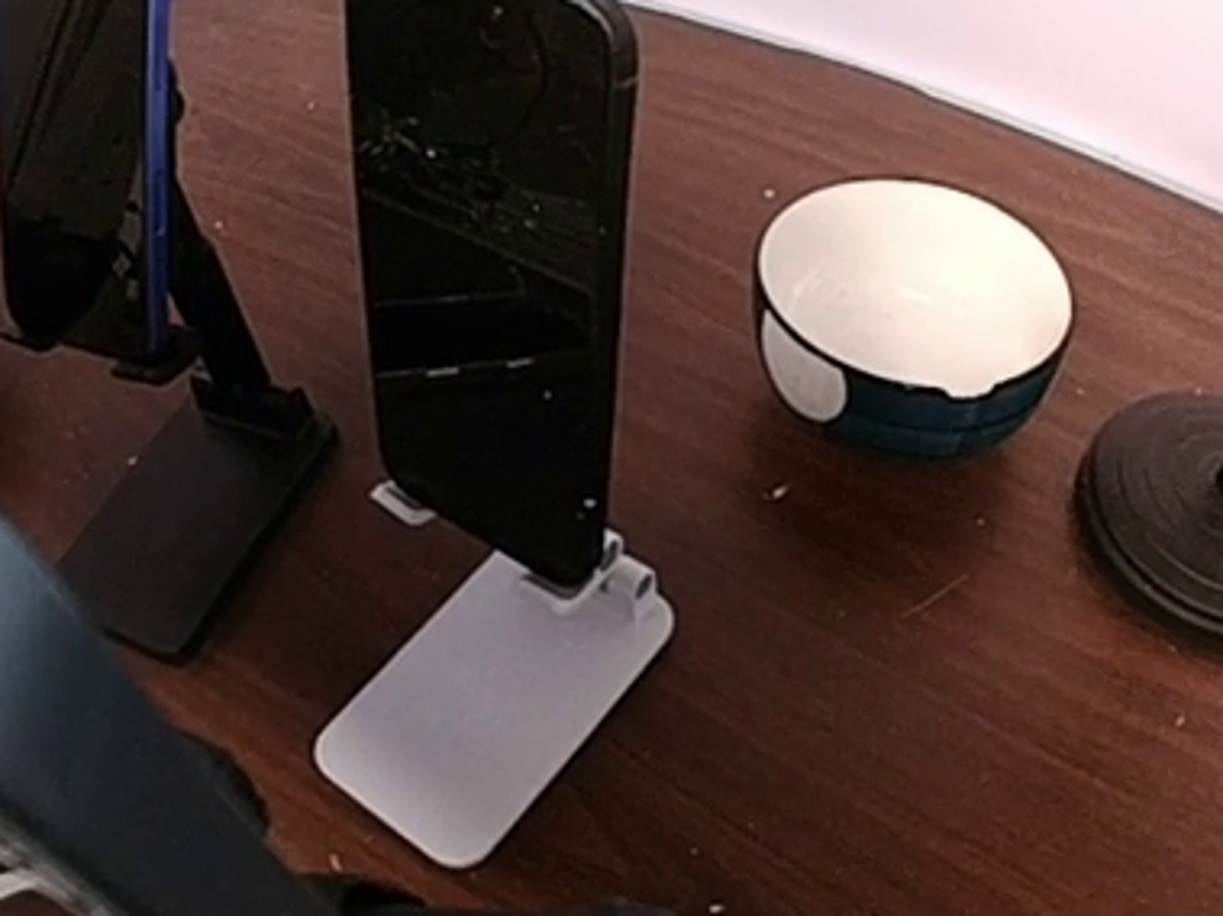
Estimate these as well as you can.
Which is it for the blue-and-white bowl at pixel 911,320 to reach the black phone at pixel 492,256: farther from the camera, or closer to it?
Closer
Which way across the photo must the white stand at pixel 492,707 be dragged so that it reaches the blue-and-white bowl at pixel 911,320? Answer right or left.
Right
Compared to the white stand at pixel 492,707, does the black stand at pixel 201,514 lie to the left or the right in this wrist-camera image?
Left
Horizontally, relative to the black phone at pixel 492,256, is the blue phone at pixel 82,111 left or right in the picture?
Left
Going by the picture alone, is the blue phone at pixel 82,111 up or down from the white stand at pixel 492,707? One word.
Up
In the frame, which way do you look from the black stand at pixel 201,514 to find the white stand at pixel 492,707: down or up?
Down
